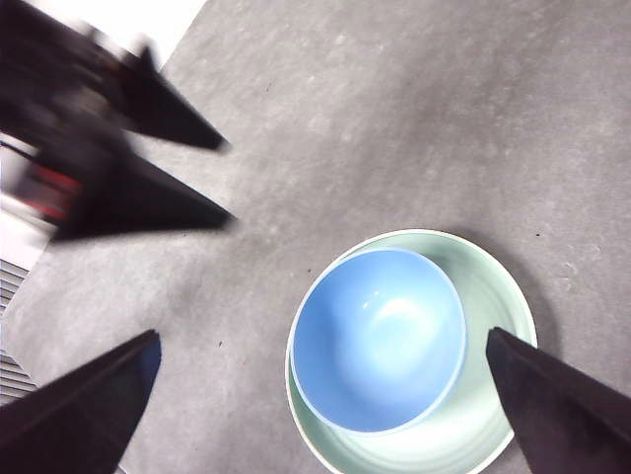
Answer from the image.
**Question:** The green plate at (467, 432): does the gripper go up or down in its camera picture to point straight at it?
**Answer:** Down.

**Question:** The blue bowl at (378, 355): does the gripper go up or down in its camera picture to point straight at it?
**Answer:** Down.

**Question:** Is the green plate on the gripper's right or left side?
**Answer:** Right.

**Question:** In order to align with the blue bowl, should the arm translate left or right?
**Answer:** Right.

**Question:** How far to go forward till I'm level with the green plate, in cm?
**Answer:** About 14 cm.

**Question:** how far do the fingers have to go forward to get to the blue bowl
Use cm.
**Answer:** About 20 cm.

